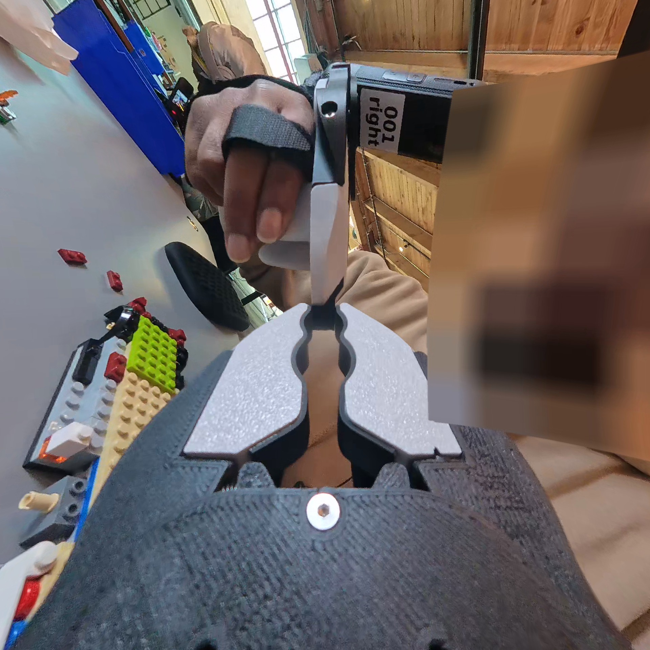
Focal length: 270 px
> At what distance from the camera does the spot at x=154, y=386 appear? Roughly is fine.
0.16 meters
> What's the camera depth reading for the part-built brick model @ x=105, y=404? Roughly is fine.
0.13 meters
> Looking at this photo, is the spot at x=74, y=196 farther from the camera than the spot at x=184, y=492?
Yes
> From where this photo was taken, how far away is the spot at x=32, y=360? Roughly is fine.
0.13 meters
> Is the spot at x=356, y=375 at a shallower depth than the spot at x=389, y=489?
No
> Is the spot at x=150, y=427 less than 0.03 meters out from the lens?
No
